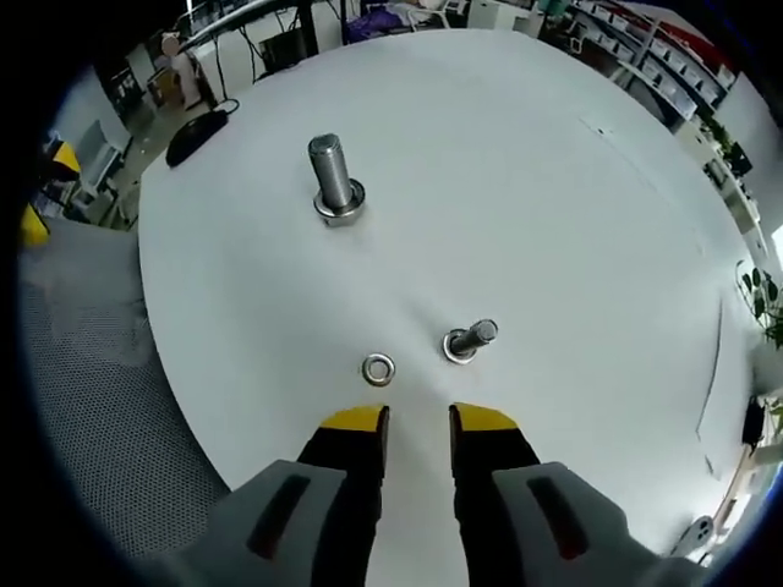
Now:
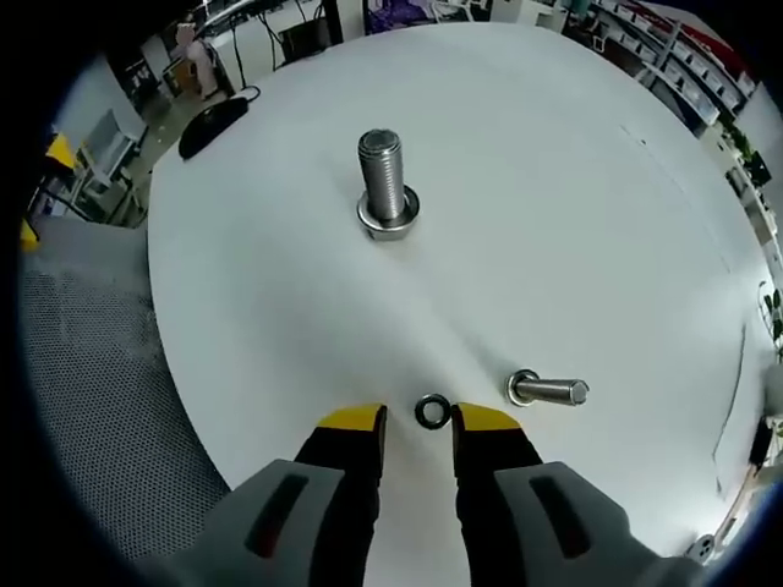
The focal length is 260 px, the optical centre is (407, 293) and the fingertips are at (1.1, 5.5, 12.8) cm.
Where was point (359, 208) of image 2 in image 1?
[315, 201]
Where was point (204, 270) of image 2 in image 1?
[190, 266]
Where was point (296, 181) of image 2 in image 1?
[268, 184]
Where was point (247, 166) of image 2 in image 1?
[227, 173]
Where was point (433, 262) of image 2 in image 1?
[380, 242]
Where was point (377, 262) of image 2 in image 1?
[333, 246]
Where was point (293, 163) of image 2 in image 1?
[265, 168]
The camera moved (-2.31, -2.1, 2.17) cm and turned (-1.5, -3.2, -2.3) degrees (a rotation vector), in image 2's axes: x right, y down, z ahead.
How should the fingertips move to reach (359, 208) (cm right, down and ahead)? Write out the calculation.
In image 1: (315, 201)
Lens distortion: too large to triangulate
Depth by eye: about 14.5 cm
Right of the camera: about -2.9 cm
Down from the camera: about -5.0 cm
From the fingertips = (right, down, depth) - fingertips = (-2.9, -5.0, 14.5) - (1.1, 5.5, 12.8) = (-4.0, -10.5, 1.7) cm
Is that point where the fingertips would close? no
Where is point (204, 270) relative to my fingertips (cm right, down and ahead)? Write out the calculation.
In image 1: (190, 266)
Lens distortion: too large to triangulate
Depth by eye: about 15.6 cm
Right of the camera: about -15.8 cm
Down from the camera: about -1.7 cm
From the fingertips = (right, down, depth) - fingertips = (-15.8, -1.7, 15.6) - (1.1, 5.5, 12.8) = (-16.9, -7.2, 2.8) cm
Is that point where the fingertips would close? no
